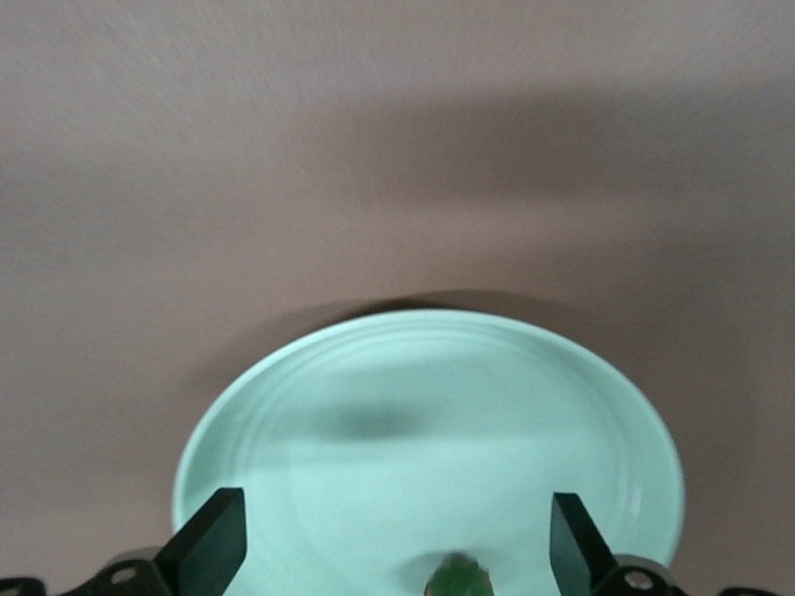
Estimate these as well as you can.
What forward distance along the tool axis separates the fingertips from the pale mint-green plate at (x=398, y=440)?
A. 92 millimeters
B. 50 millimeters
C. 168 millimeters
B
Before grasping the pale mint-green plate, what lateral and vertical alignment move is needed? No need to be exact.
Left by 3 millimeters and up by 11 millimeters
